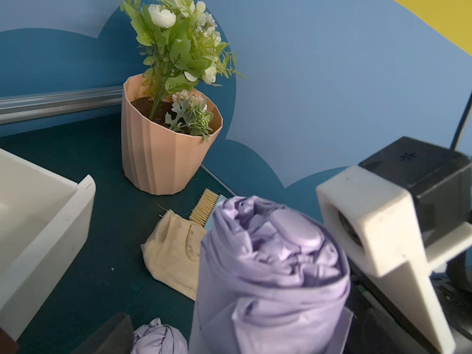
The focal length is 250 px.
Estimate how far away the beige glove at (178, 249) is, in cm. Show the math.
Real span: about 12.5 cm
Opposite edges: (163, 282), (193, 221)
Span in the image = sqrt((193 - 163)^2 + (282 - 221)^2) = 68 px
Depth = focal length * real span / span in the image = 250 * 12.5 / 68 = 46.0 cm
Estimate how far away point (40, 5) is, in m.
0.413
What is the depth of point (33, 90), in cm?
47.9
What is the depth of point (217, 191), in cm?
63.3
